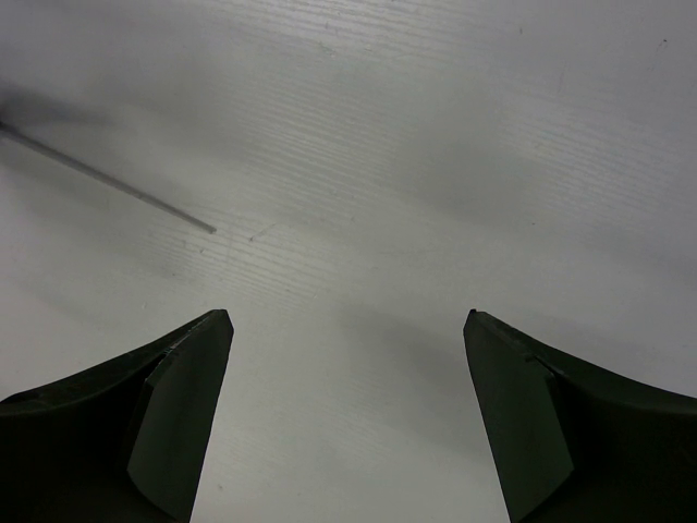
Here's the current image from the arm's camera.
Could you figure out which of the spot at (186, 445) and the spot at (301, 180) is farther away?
The spot at (301, 180).
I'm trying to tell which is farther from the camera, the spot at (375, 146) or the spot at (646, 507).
The spot at (375, 146).
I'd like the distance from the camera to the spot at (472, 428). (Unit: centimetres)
24.6 cm.
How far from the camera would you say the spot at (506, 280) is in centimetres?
21.7 cm.
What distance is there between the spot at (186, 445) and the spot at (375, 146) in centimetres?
16.0 cm.
